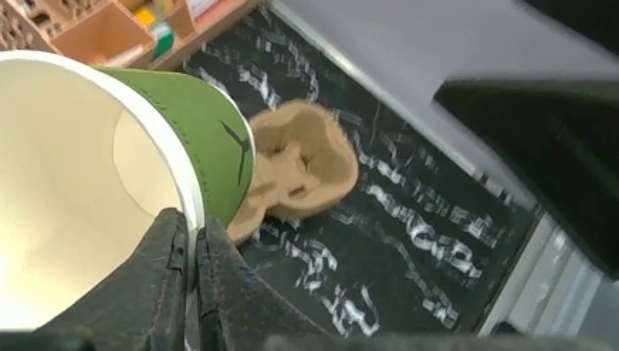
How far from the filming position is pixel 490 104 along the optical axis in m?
0.211

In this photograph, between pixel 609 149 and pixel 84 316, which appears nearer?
pixel 84 316

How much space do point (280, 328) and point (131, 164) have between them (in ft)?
0.452

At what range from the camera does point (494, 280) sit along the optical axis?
707mm

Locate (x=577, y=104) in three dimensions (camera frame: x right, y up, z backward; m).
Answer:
(0.077, 0.021, -0.194)

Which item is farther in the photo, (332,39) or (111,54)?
(332,39)

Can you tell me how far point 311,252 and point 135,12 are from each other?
0.302 metres

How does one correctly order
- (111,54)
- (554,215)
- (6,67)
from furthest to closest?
(111,54) > (554,215) > (6,67)

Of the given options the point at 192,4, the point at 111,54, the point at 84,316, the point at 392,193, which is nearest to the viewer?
the point at 84,316

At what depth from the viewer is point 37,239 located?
0.183 metres

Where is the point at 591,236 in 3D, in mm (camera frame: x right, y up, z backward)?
(87, -19, -212)

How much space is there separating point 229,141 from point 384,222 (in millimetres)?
511

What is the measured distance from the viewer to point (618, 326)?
752mm

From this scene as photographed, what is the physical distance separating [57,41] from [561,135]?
1.479 ft

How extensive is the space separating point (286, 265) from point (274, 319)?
1.740ft

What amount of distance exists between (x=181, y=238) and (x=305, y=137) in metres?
0.513

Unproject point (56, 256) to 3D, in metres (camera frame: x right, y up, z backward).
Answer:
(-0.080, -0.026, -0.185)

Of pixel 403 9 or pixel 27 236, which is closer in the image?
pixel 27 236

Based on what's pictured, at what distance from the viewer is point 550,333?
0.706 m

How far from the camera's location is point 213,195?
0.158 metres

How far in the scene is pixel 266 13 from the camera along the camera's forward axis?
2.452 feet

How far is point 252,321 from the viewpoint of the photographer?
8.2 cm

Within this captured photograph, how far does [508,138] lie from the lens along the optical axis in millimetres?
213
